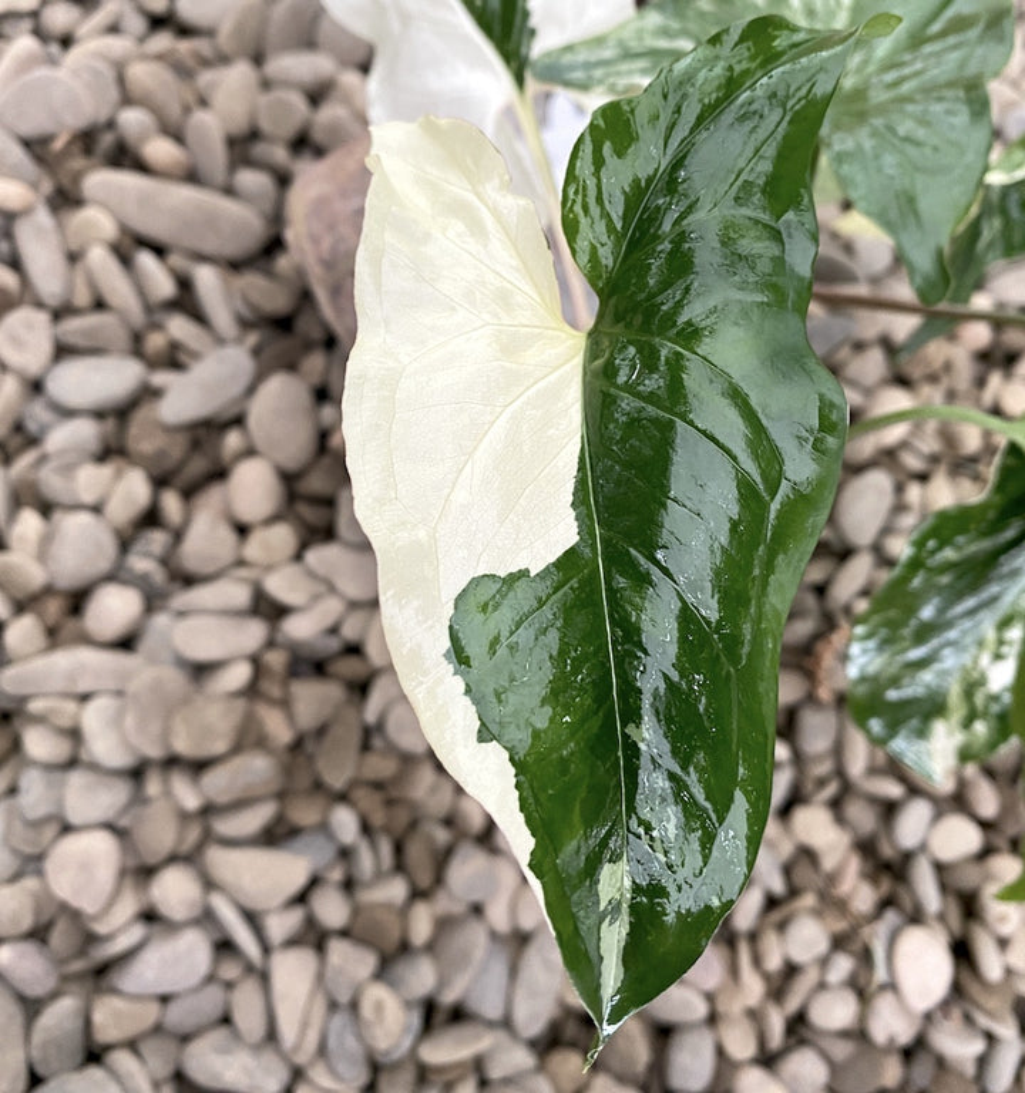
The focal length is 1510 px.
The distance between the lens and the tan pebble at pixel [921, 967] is forty-four centimetres.
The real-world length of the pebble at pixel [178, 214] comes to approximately six centimetres.
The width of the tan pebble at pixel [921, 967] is two centimetres.
